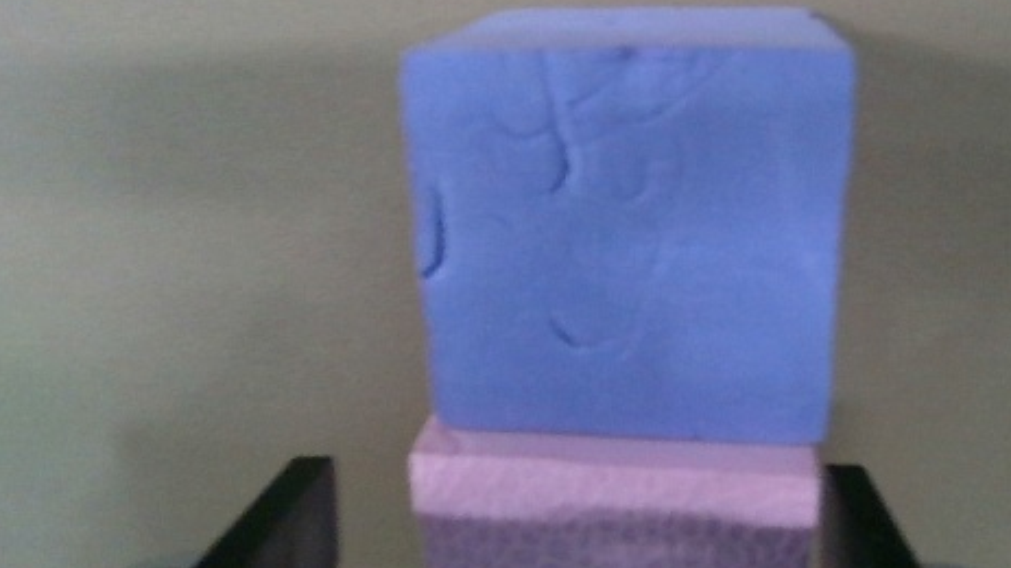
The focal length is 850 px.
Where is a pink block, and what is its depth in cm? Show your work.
Location: (599, 566)
Opposite edges: (426, 561), (806, 561)
Apparent size = 806 - 426 = 380 px
Actual size ≈ 5.9 cm
Distance = focal length × actual size / apparent size = 850 × 5.9 / 380 = 13.2 cm
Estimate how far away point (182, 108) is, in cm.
17.6
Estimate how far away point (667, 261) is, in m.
0.119
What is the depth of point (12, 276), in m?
0.193
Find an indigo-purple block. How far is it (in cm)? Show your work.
Location: (629, 169)
Opposite edges: (415, 225), (839, 225)
Apparent size = 839 - 415 = 424 px
Actual size ≈ 5.9 cm
Distance = focal length × actual size / apparent size = 850 × 5.9 / 424 = 11.8 cm
